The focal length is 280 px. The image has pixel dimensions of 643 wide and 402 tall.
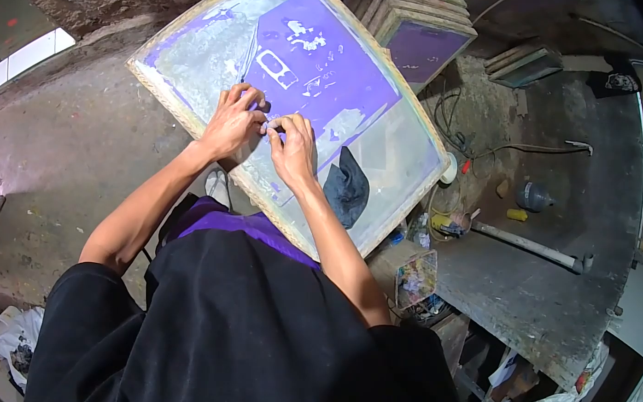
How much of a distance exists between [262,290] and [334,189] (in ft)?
1.12

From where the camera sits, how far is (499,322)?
1.01 meters

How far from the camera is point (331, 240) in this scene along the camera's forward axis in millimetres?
445

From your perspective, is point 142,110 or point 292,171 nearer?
point 292,171

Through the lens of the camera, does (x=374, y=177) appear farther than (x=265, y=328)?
Yes

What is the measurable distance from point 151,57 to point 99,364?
1.680 ft

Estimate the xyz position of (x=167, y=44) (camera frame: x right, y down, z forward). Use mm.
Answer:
(-271, -312, 423)

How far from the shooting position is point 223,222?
1.600ft

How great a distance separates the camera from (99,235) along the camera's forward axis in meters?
0.28

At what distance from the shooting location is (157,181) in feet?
1.18

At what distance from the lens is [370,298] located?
1.322 ft

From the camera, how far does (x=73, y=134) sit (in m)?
0.94

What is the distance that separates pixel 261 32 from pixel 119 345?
0.56 meters

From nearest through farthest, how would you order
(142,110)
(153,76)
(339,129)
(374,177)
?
(153,76) → (339,129) → (374,177) → (142,110)

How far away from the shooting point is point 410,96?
0.63 m

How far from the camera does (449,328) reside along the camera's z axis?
6.183ft

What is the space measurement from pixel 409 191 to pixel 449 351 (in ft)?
6.79

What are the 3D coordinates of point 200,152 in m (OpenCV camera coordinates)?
(-0.185, -0.079, 0.412)

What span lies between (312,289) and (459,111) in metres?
1.96

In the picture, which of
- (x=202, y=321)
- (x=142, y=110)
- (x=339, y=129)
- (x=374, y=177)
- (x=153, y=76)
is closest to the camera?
(x=202, y=321)

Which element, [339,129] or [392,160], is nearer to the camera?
[339,129]

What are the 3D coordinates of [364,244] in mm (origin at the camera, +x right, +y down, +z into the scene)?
(101, 98, 645)

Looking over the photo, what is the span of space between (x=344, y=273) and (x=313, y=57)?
16.60 inches
